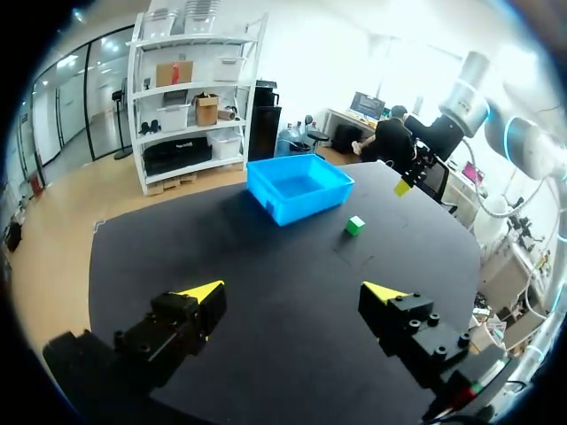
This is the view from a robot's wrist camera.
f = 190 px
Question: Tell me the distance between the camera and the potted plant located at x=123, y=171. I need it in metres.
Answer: no potted plant in this image

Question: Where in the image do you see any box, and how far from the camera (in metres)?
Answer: x=299, y=186, 0.511 m

